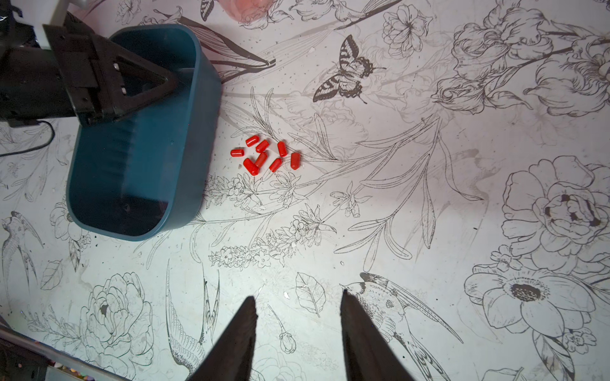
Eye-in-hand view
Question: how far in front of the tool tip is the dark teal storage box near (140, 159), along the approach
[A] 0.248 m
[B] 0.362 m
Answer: [A]

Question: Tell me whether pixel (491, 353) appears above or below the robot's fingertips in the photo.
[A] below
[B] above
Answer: [A]

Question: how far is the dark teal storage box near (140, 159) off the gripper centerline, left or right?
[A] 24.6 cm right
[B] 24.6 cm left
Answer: [B]

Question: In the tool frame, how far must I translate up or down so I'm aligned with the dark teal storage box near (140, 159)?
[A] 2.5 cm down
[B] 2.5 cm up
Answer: [A]

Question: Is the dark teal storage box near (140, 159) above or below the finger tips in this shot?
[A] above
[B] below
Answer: [A]

